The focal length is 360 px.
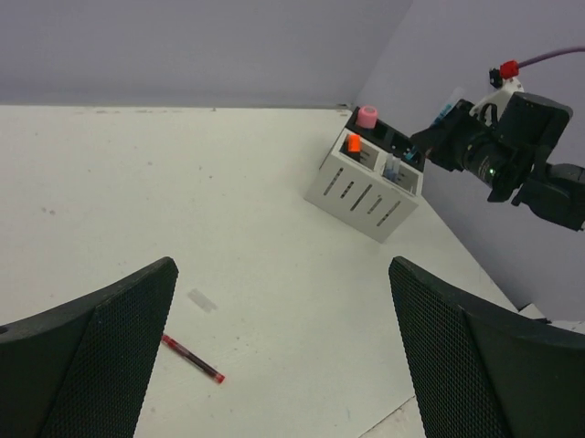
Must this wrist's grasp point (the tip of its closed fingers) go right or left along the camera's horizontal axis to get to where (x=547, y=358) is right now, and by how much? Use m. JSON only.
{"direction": "right", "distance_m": 0.049}

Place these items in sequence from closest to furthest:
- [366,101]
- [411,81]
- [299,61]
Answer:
[299,61] < [411,81] < [366,101]

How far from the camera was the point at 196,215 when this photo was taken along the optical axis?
604 mm

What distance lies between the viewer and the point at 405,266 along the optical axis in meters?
0.132

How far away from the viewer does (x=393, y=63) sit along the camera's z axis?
989mm

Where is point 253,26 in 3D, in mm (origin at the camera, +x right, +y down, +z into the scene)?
(-94, -413, 745)

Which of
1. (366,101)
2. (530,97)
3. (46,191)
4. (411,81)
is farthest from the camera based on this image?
(366,101)

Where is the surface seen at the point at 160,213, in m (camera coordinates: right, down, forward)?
(-0.224, -0.014, 0.579)

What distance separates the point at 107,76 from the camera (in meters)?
0.676

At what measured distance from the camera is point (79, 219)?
1.698ft

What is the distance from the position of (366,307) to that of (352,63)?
0.693m

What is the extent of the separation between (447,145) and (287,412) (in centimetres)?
44.2

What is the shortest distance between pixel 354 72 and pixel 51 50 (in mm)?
728

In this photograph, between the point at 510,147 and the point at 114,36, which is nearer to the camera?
the point at 510,147

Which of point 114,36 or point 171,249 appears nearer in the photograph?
point 171,249

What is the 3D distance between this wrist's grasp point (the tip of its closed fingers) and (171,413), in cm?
35.8

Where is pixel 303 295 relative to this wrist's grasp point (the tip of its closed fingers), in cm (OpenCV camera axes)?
(1.6, 9.6, 43.9)

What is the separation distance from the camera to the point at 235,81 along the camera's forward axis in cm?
83.7

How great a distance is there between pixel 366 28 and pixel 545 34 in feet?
1.306

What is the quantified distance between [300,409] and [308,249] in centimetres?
27.2

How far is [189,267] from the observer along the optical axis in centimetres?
53.9

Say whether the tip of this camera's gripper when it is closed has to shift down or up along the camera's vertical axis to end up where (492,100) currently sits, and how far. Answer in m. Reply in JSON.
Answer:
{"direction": "up", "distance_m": 0.194}

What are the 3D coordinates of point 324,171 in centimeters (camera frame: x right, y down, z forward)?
(4.9, -9.6, 67.6)

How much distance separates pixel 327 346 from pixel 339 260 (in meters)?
0.174

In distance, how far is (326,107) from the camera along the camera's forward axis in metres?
1.066

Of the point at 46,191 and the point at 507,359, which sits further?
the point at 46,191

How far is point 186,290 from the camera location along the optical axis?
20.19 inches
